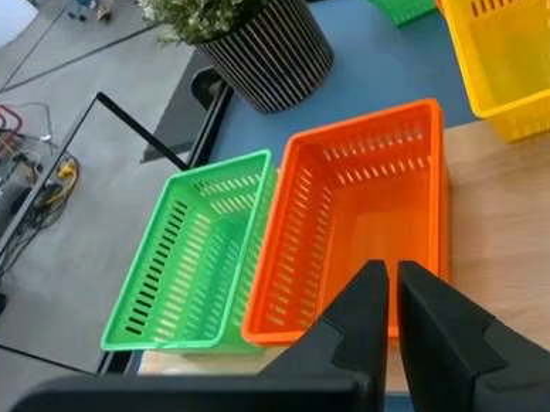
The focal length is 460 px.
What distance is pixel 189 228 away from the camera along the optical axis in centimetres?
41.8

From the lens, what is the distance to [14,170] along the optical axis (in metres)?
3.21

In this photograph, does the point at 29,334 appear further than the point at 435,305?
Yes

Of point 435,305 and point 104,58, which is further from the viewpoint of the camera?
point 104,58

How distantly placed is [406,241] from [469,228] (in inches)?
1.72

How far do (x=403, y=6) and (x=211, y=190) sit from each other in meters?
0.30

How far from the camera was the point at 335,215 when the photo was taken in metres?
0.35

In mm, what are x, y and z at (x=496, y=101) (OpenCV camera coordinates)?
(172, -81, 332)

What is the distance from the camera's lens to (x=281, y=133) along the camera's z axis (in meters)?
0.53

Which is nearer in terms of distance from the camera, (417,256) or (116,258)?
(417,256)

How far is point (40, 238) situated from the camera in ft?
8.94

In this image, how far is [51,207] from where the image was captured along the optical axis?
9.396 ft

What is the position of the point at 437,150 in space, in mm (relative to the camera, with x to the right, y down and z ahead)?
(95, -32, 256)

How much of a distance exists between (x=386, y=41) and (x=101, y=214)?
7.280 ft

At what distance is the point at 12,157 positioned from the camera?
10.966ft

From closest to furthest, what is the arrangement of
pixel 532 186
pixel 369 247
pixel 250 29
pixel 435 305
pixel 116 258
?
pixel 435 305 → pixel 532 186 → pixel 369 247 → pixel 250 29 → pixel 116 258

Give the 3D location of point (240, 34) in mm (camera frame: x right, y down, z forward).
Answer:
(-33, -175, 477)

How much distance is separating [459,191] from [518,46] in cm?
15.3

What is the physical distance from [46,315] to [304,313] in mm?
2268

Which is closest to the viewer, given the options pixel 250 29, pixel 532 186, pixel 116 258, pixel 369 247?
pixel 532 186

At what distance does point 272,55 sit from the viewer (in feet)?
1.64

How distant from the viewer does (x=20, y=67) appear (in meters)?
4.70

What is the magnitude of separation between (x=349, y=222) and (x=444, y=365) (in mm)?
277
